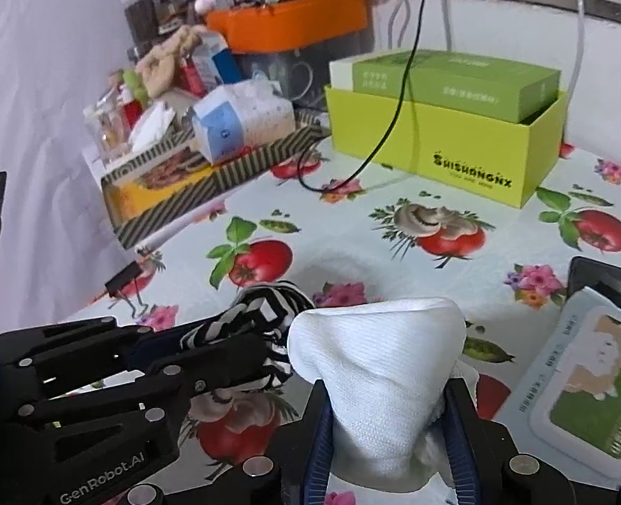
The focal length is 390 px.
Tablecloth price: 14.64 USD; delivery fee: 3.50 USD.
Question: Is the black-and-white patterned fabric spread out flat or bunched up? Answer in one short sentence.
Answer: The patterned fabric is bunched up.

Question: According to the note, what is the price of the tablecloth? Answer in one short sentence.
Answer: The tablecloth costs 14.64 USD.

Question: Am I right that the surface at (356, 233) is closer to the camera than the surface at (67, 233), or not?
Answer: Yes

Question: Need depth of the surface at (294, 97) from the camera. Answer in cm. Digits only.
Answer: 63.4

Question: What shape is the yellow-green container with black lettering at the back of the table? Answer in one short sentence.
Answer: It is a rectangular box.

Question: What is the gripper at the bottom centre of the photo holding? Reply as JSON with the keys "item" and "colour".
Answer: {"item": "bunched fabric, like a sock", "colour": "white"}

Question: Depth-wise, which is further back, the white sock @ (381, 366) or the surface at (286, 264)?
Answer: surface at (286, 264)

